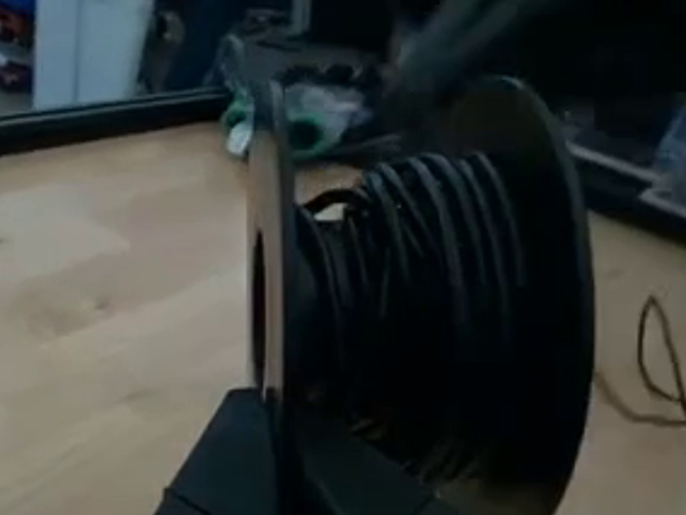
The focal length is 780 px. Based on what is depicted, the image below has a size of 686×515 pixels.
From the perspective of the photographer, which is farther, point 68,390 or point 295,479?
point 68,390

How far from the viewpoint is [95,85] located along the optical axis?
279.6 centimetres

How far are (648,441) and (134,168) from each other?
31.6 cm

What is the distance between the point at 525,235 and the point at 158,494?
0.158 metres

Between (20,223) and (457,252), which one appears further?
(20,223)

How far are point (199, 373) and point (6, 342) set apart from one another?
0.248 ft

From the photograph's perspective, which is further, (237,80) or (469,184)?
(237,80)

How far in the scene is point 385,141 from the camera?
1.923 feet

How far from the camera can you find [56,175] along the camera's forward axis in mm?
436

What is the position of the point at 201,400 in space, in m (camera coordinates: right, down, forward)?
(-0.053, 0.053, 0.284)

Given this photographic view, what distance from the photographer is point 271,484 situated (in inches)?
3.02

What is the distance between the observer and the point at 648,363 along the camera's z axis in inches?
16.29

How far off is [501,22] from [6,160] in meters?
0.339

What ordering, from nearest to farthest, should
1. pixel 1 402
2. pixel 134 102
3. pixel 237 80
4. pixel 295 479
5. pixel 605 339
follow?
pixel 295 479 < pixel 1 402 < pixel 605 339 < pixel 134 102 < pixel 237 80

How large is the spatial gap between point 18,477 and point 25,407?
3.5 cm

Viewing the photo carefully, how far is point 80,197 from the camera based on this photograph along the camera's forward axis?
1.377 ft

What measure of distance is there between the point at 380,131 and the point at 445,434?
497mm

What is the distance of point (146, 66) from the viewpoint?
2.959 metres

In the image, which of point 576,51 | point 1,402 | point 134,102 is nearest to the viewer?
point 576,51

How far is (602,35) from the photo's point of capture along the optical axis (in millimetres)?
201

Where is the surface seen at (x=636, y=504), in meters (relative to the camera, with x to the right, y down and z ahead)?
(0.107, 0.091, 0.304)

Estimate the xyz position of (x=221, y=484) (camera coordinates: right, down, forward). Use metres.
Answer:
(-0.012, 0.022, 0.075)

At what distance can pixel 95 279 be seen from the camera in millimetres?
342
